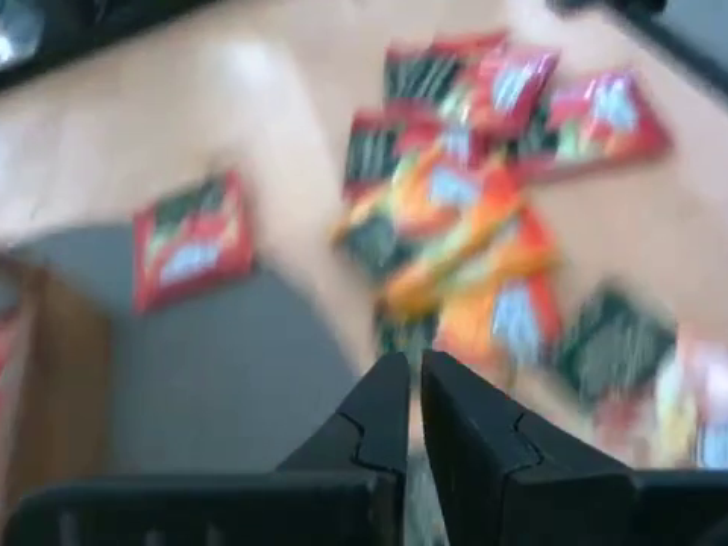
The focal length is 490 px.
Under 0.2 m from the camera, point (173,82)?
no

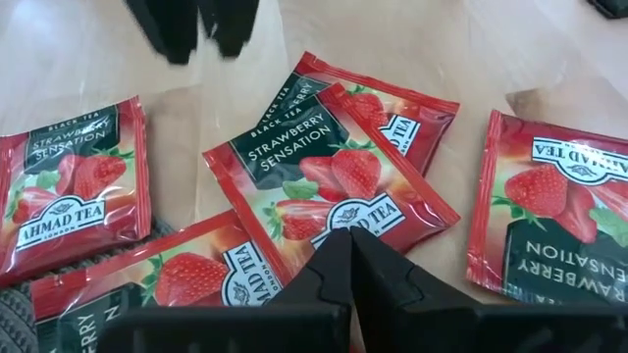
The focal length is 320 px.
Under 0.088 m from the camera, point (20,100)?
no

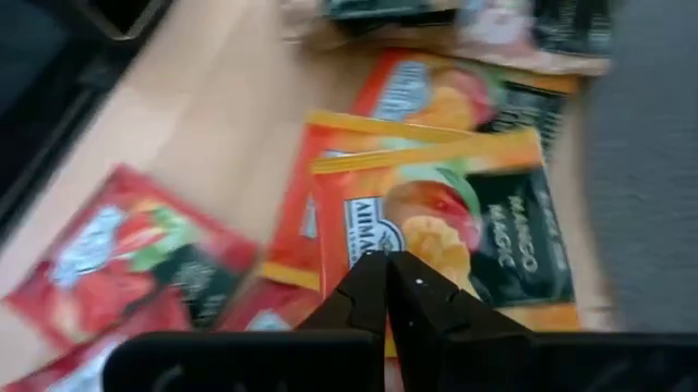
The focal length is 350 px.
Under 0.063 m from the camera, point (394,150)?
no

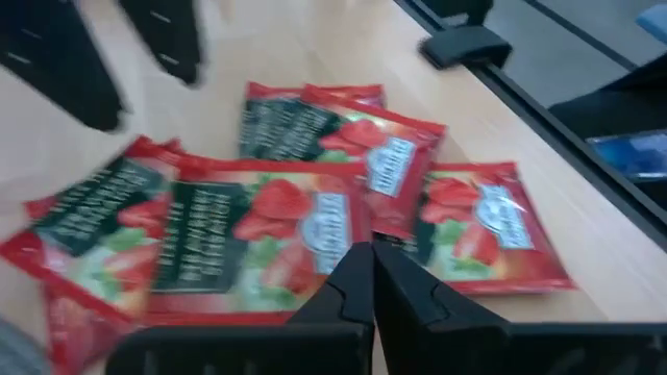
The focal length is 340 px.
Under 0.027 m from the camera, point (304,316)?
no

